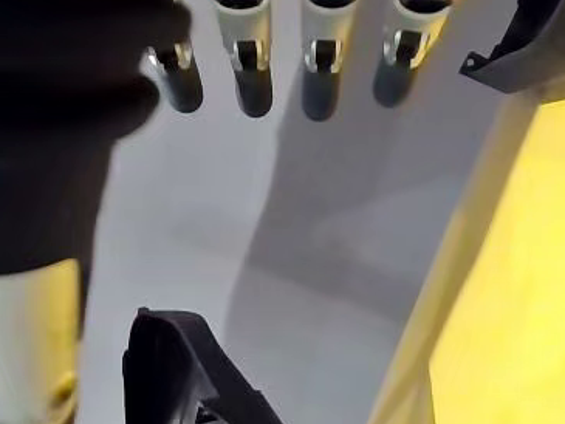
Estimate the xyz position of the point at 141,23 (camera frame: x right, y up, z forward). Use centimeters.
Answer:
(-1.8, 2.4, 6.4)

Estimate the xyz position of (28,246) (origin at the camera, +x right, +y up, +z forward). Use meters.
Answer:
(-0.035, -0.005, 0.067)

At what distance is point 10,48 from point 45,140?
0.035ft

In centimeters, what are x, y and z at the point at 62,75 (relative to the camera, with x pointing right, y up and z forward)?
(-2.7, 1.6, 6.0)

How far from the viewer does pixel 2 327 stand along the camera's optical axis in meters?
0.072

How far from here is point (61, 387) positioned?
8.6 cm

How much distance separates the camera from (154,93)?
2.91 inches

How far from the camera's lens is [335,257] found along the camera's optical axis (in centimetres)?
85.4

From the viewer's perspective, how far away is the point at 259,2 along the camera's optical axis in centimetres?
13.9

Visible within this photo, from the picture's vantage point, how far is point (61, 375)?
84 mm

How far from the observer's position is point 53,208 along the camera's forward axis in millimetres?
66

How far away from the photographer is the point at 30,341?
0.075 metres

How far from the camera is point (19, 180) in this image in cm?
6.1
